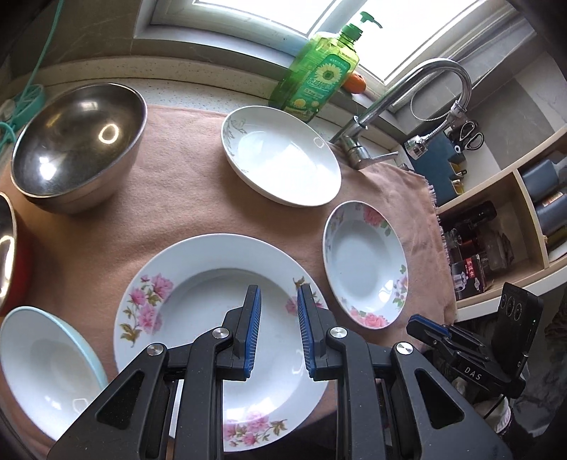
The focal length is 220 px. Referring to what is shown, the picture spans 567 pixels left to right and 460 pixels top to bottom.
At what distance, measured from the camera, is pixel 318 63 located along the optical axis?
0.273m

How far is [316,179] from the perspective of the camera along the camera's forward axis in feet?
1.011

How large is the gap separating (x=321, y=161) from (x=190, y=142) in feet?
0.640

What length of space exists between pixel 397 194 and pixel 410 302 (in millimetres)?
248

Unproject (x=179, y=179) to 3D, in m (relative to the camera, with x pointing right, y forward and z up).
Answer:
(-0.109, 0.213, 0.060)

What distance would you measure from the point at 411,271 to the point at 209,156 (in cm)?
40.8

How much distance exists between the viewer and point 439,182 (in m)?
0.526

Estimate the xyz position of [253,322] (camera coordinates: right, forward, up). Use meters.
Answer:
(-0.011, 0.089, -0.038)

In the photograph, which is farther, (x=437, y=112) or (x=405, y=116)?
(x=405, y=116)

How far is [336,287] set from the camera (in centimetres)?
24.4

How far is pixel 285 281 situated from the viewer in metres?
0.209

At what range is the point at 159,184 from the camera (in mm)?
200

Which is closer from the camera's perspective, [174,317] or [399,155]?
[174,317]

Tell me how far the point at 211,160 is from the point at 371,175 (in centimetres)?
31.8

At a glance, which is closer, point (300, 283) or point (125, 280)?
point (125, 280)

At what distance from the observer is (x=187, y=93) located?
31.4 cm

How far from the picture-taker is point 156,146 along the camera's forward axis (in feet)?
0.696

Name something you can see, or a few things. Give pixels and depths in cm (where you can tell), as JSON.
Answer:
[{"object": "green soap bottle", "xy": [319, 78], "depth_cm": 30.0}, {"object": "light-blue bowl", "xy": [42, 364]}, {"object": "pink-brown cloth", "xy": [170, 170], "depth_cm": 21.1}, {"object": "rose-rimmed plate", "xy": [365, 262], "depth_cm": 30.4}, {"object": "plain white plate", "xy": [283, 155], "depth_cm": 30.7}, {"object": "small steel bowl", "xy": [5, 247]}]
